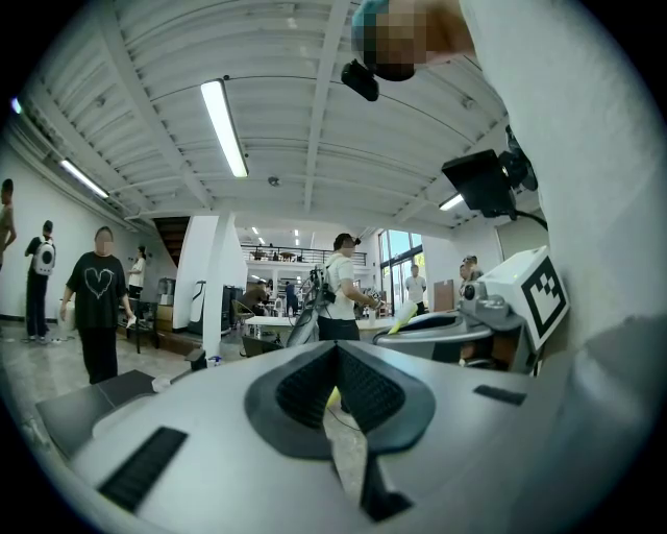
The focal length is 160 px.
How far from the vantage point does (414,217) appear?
2.808 m

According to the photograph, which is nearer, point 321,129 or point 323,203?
point 321,129

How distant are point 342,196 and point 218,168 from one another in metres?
1.735

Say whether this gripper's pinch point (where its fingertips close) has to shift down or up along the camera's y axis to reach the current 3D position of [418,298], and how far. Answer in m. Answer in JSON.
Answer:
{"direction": "down", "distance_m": 0.588}

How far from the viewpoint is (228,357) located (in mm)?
1771

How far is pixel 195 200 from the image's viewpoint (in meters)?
1.957

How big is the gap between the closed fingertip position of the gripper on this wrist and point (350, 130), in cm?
171.2

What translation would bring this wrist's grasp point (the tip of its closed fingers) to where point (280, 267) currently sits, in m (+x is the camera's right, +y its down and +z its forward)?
(-1.256, -0.026, 3.482)

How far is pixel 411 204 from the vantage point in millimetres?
2307

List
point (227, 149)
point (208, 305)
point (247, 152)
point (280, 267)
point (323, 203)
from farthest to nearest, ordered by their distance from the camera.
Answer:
point (280, 267) > point (323, 203) > point (208, 305) > point (247, 152) > point (227, 149)

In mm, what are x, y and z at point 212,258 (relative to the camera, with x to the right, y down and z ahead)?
(-1763, -120, 1943)

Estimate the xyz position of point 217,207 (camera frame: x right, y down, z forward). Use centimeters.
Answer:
(-184.6, -94.3, 206.9)

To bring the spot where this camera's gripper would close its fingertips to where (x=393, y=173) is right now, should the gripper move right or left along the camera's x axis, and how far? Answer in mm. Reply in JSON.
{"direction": "right", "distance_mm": 730}

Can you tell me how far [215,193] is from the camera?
195.5 centimetres

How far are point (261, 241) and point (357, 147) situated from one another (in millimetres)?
3086

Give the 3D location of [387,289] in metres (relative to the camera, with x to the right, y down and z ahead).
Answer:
(1.407, 0.609, 3.995)

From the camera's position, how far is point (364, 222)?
101.93 inches

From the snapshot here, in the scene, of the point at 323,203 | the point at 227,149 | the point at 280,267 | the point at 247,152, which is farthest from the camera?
the point at 280,267

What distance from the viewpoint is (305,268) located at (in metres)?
3.720

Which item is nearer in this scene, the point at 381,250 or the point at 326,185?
the point at 326,185

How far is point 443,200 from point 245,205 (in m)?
3.114

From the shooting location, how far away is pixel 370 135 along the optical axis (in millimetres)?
1223

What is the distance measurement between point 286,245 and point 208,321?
2388 millimetres

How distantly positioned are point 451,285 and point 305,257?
3.432 metres

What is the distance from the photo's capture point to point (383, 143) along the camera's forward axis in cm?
130.2

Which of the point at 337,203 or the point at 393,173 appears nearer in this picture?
the point at 393,173

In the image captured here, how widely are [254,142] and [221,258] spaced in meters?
1.605
